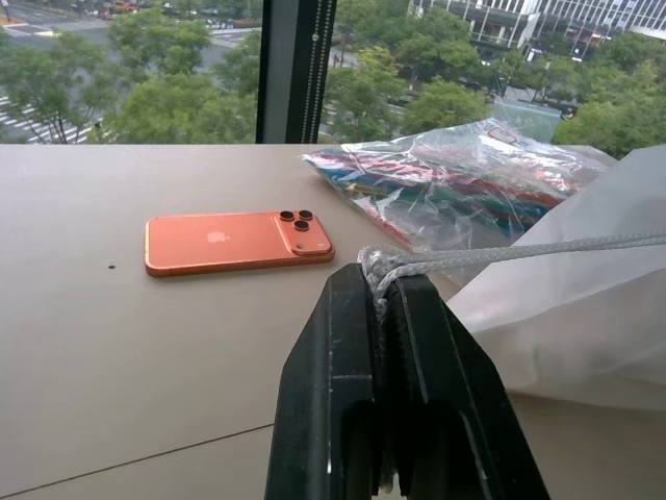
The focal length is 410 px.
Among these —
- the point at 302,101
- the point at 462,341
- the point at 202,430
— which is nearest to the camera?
the point at 462,341

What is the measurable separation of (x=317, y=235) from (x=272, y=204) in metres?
0.103

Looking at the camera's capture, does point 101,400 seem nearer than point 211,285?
Yes

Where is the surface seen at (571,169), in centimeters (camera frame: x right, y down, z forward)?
(34.7, -11.8, 59.4)

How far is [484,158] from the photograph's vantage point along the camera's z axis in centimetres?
57.4

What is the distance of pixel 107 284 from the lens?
0.337 m

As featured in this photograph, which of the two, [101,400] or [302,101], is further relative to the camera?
[302,101]

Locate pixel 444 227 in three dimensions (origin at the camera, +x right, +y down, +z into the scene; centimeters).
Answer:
(11.2, -2.3, 41.6)

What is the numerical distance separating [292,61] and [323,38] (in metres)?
0.118

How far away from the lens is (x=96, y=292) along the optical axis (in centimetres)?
32.8

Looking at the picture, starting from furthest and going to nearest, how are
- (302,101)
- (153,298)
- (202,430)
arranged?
(302,101) > (153,298) > (202,430)

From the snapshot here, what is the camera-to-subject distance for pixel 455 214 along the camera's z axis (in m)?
0.424

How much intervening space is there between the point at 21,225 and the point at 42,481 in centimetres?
27.8

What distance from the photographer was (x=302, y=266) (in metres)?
0.406

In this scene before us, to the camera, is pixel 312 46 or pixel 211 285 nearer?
pixel 211 285

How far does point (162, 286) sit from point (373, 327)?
0.314m

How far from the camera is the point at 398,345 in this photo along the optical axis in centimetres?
6.9

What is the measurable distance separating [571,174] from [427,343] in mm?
618

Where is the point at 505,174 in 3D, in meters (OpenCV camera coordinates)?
(0.223, -0.098, 0.532)

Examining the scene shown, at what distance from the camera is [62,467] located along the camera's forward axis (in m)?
0.208

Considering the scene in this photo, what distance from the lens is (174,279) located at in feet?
1.171

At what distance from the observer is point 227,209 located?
473mm

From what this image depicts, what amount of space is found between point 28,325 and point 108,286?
2.45 inches
